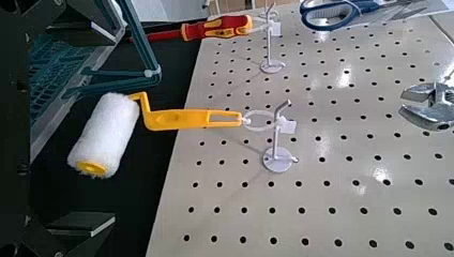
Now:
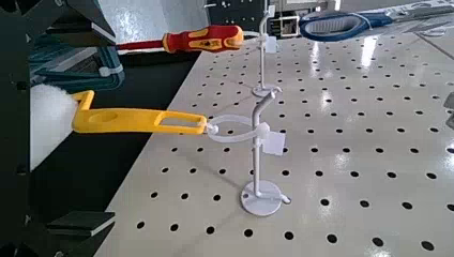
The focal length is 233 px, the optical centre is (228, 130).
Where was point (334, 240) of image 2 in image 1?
[328, 184]
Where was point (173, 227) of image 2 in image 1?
[219, 184]
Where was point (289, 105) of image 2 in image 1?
[292, 80]
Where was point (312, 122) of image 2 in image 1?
[312, 95]
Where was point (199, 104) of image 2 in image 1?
[216, 83]
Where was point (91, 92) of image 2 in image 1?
[144, 93]
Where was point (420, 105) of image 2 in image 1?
[400, 74]
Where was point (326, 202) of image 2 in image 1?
[323, 160]
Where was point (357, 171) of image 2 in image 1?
[345, 135]
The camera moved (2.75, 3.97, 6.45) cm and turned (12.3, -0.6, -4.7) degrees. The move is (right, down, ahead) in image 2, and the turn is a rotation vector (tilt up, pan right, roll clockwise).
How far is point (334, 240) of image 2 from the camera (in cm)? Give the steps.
In image 1: (328, 184)
Lens distortion: small
Corrected for the turn = (328, 184) rotated by (-12.3, 0.6, 4.7) degrees = (332, 250)
Shift in y = 250 - 240 = 10 px
Pixels from centre = 250 - 130 = 120 px
Depth = (focal length · move down - pixels from centre · move ahead) / shift = (233 · 3.97 - 120 · 6.45) / 10 = (925.01 - 774) / 10 = 151.01 / 10 = 15.1 cm
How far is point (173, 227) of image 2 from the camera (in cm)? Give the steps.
In image 1: (219, 184)
Lens distortion: small
Corrected for the turn = (219, 184) rotated by (-12.3, 0.6, 4.7) degrees = (214, 239)
Shift in x = 214 - 173 = 41 px
Pixels from centre = 214 - 228 = -14 px
Depth = (focal length · move right - pixels from centre · move ahead) / shift = (233 · 2.75 - (-14) · 6.45) / 41 = (640.75 - (-90.3)) / 41 = 731.05 / 41 = 17.8 cm
